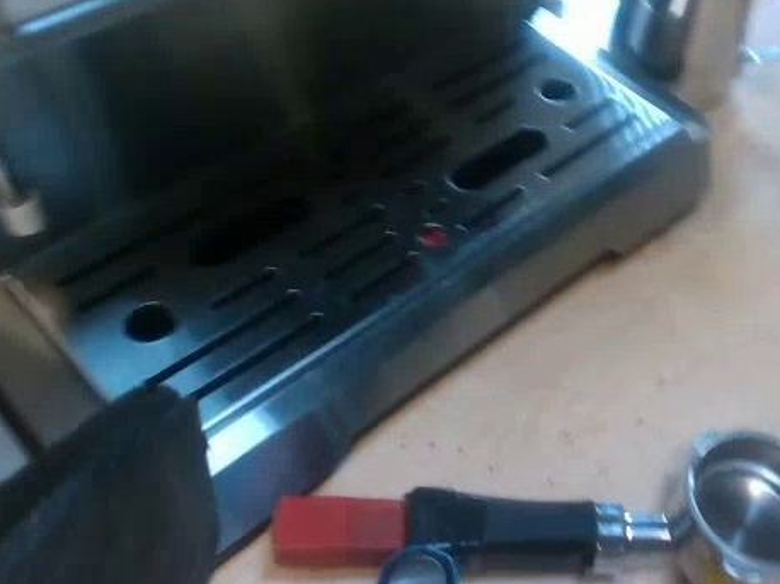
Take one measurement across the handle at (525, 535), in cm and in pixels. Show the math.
Actual size ≈ 7.1 cm
Endpoints: (405, 525), (597, 541)
Apparent size = √((597 - 405)² + (541 - 525)²) = 193 px
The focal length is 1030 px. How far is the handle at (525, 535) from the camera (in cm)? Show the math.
Depth = focal length × actual size / apparent size = 1030 × 7.1 / 193 = 37.9 cm
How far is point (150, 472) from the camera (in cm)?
10.3
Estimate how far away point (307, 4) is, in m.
0.445
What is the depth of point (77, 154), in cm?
40.5
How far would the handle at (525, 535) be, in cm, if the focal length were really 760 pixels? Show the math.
Depth = focal length × actual size / apparent size = 760 × 7.1 / 193 = 28.0 cm
